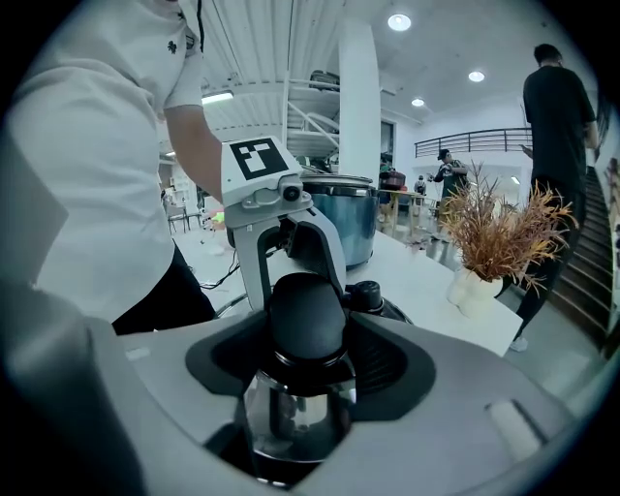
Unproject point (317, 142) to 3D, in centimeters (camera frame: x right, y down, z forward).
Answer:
(5.9, -97.6, 125.1)

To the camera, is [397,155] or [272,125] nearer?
[272,125]

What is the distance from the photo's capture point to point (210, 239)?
8.779 ft

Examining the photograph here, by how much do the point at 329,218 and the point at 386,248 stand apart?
329 mm

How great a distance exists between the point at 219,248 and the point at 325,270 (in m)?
2.610

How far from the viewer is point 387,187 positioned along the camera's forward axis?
1504 millimetres

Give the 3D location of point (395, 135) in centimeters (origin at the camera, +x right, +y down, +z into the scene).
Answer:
(371.3, -478.1, 503.0)

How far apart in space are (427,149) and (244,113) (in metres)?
7.188

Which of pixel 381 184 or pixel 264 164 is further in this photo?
pixel 381 184

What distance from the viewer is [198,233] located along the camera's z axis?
10.065 ft

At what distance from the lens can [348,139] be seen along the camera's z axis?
2.860 ft

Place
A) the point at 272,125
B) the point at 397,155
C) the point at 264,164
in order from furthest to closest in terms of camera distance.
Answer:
the point at 397,155, the point at 272,125, the point at 264,164

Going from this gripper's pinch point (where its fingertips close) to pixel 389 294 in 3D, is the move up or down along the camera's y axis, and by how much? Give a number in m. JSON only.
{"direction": "down", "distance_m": 0.049}

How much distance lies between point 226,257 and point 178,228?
127.44 inches

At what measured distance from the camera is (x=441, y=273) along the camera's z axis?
0.324 metres

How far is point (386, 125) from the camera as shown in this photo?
194.46 inches

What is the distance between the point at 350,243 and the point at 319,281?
0.203 meters

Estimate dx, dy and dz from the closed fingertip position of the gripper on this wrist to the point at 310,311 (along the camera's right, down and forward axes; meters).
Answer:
(0.007, -0.007, -0.011)

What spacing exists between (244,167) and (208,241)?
3.149 m

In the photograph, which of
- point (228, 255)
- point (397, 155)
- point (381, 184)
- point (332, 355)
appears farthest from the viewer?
point (397, 155)

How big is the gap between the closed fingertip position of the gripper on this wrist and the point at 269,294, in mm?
33

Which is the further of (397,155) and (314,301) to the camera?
(397,155)

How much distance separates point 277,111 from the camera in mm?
2721

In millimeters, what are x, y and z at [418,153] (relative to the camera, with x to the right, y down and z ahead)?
(5094, -4276, 5347)

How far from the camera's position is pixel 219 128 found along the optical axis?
10.369 ft

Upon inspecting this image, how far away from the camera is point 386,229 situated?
176.4cm

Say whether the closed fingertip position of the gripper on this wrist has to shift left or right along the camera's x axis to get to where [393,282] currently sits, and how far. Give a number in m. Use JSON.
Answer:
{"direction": "right", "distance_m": 0.194}
